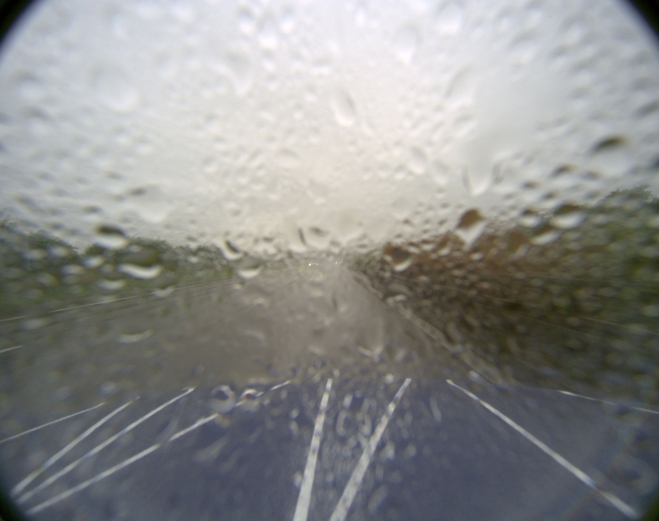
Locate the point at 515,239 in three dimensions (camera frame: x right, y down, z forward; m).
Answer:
(4.67, -0.60, 5.85)

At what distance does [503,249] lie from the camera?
541 cm

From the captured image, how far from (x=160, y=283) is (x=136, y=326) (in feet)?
55.0

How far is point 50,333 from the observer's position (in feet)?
19.8

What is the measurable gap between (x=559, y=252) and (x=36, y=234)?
26.9m

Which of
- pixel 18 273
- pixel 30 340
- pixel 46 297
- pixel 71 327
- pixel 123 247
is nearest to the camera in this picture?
pixel 30 340

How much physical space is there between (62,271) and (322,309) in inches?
827

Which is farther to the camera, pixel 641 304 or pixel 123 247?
pixel 123 247

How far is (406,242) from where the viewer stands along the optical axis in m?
13.7

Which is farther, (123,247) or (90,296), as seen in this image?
(123,247)

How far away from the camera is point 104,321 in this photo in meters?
7.21

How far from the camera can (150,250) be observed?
2527 centimetres

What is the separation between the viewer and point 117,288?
17551 mm

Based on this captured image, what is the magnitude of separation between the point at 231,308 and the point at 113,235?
21416 millimetres

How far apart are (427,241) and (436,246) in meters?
1.75

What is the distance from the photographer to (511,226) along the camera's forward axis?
5.66 meters

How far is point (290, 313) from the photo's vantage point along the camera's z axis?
7.26m

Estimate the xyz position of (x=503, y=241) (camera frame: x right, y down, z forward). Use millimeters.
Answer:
(4175, -516, 5586)

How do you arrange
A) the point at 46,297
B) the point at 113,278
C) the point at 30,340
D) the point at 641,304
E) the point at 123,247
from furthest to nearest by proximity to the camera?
the point at 123,247 > the point at 113,278 > the point at 46,297 > the point at 30,340 > the point at 641,304

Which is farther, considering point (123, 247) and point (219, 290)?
point (123, 247)

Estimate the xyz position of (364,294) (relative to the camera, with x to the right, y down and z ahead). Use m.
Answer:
(1.63, 1.51, 11.11)

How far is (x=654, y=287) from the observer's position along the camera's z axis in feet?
8.36

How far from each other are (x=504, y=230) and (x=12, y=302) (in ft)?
69.6
